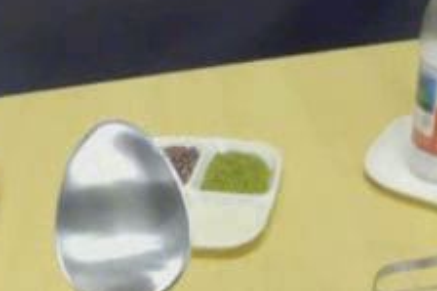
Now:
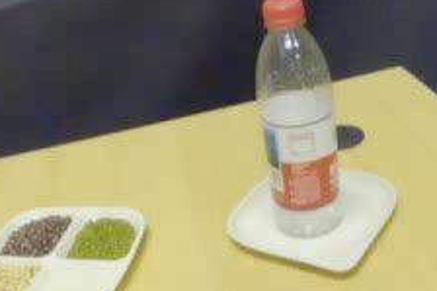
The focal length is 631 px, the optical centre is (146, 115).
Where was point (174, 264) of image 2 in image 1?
[312, 203]
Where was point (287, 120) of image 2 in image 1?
out of view
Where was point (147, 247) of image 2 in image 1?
[284, 183]
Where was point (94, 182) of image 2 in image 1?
[211, 115]
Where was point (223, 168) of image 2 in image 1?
[347, 110]
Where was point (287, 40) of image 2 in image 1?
out of view
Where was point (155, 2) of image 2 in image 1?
out of view
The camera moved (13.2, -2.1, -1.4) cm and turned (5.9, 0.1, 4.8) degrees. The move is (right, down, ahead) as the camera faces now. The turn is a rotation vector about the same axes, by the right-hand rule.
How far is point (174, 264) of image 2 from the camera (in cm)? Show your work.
Same point in image 1: (312, 203)
Lens distortion: too large to triangulate
Estimated depth ~ 54.2 cm
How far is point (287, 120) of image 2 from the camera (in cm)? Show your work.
Same point in image 1: out of view, so can't triangulate
Estimated depth ~ 47.7 cm
